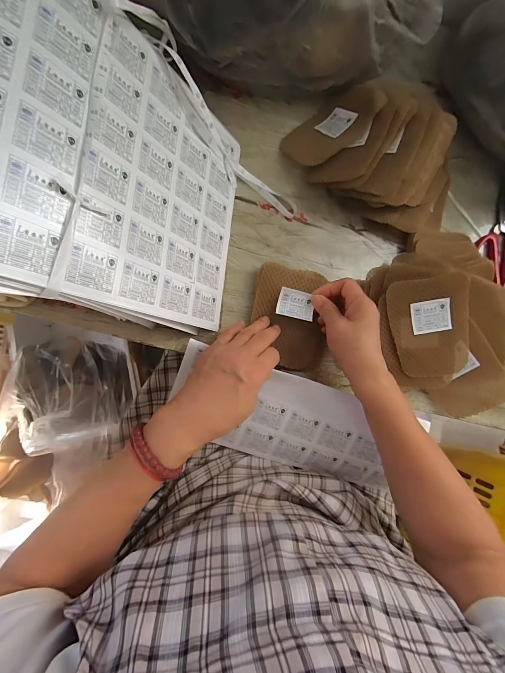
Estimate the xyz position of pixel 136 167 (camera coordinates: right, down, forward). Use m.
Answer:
(-0.108, -0.158, 0.278)

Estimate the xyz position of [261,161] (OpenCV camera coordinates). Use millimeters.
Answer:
(13, -242, 414)

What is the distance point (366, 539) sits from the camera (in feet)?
0.901

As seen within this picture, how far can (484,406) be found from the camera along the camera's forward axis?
1.303 feet

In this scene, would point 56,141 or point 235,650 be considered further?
point 56,141

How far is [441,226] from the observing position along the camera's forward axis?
45.2 cm

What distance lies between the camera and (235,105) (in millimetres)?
414

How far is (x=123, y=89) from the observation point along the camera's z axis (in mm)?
266

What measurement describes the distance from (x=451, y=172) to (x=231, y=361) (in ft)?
1.502

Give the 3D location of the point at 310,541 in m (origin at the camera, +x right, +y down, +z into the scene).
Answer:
(0.047, 0.168, 0.246)

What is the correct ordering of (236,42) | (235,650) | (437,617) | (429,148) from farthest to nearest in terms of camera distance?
(429,148)
(236,42)
(437,617)
(235,650)

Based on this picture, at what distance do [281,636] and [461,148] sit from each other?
0.627 meters

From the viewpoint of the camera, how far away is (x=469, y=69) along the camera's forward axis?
1.392ft

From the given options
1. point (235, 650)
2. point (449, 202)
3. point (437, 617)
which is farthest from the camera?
point (449, 202)

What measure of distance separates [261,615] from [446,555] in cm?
22.2

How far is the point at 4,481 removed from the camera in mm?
725

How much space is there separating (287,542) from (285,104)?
1.746 ft

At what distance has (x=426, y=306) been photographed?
379mm

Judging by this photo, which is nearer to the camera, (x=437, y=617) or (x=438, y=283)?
(x=437, y=617)

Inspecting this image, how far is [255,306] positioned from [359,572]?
0.893 feet

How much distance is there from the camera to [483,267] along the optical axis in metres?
0.417
